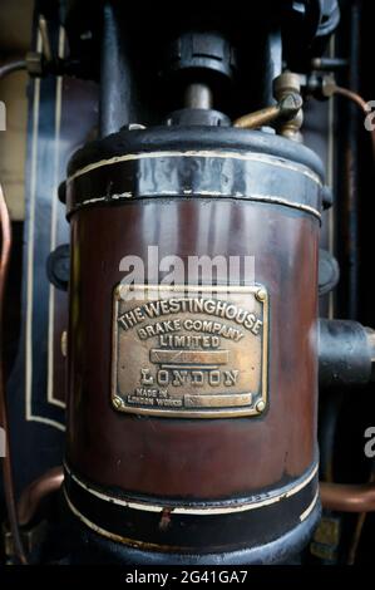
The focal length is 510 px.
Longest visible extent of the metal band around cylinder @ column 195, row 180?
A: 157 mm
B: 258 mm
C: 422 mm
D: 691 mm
B
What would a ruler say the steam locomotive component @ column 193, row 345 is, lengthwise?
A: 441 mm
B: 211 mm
A
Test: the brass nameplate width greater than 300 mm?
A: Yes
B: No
B
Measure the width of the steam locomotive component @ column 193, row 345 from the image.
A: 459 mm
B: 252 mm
B
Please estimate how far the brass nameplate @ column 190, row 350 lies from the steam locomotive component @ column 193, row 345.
6 mm
